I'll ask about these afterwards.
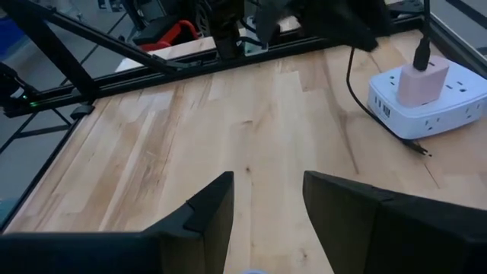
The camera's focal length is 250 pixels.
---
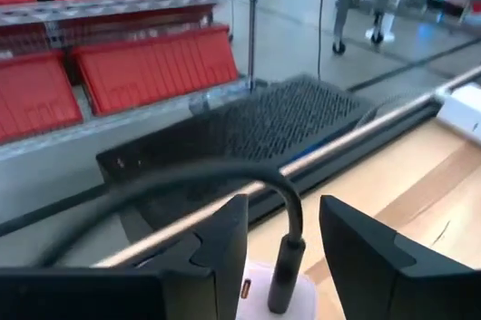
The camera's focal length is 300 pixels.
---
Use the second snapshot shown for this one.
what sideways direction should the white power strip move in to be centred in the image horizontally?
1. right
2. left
2
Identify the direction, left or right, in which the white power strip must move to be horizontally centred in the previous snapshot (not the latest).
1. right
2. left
2
